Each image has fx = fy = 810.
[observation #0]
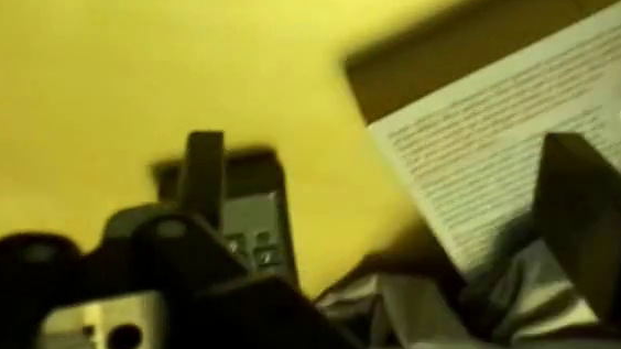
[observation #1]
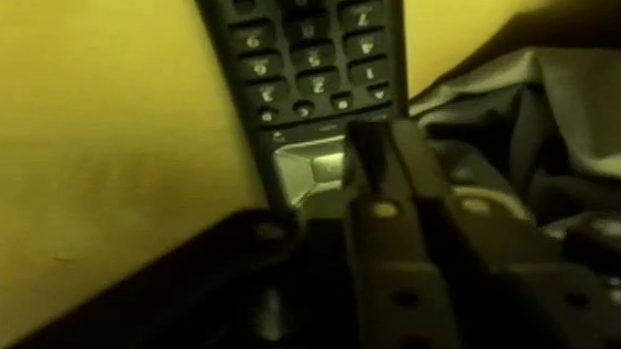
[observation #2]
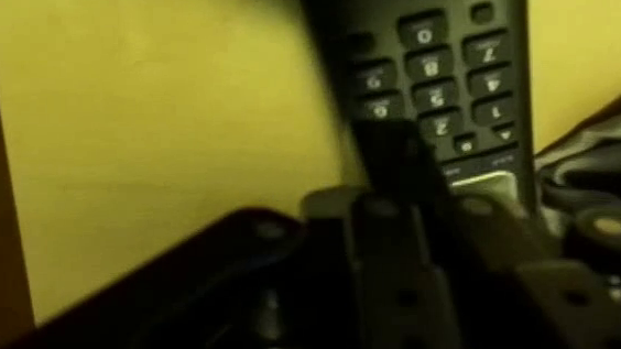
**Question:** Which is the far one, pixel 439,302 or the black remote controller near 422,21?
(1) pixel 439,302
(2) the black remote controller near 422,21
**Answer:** 2

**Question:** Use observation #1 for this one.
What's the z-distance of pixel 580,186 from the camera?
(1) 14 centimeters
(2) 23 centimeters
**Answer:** 2

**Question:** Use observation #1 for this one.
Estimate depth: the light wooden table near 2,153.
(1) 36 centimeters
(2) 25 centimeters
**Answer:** 2

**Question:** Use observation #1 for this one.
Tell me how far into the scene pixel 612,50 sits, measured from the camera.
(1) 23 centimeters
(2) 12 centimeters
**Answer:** 1

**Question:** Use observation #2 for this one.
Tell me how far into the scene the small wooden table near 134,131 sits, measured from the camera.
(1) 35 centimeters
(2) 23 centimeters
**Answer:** 2

